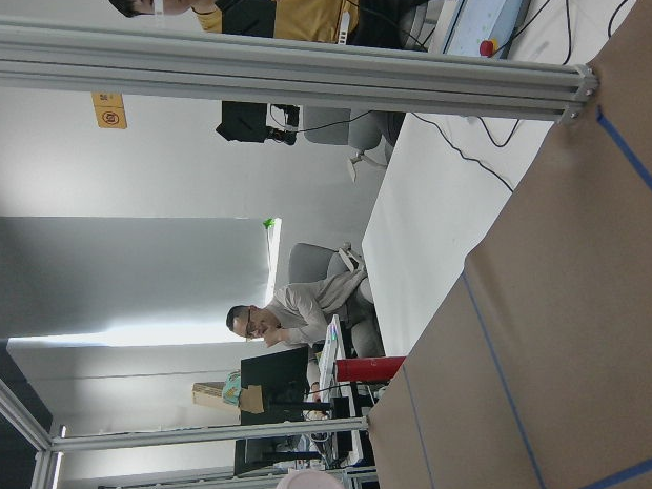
Depth check: is the surface at 53,29 in front of the surface at 518,435 from the camera's point of view? Return a boolean.
True
How far is the surface at 525,392 to the surface at 473,214?
Around 45.5 cm
Camera distance of the surface at 473,214?
Around 107.6 cm
what is distance between the surface at 518,435 and the surface at 613,462
Around 19.0 cm
What depth would a depth sensor at the camera report for the surface at 525,392?
Around 72.5 cm
Is it the surface at 408,441 or the surface at 613,462 that's farther from the camera?
The surface at 408,441
Camera-to-surface at 618,181 range?
Around 55.0 cm
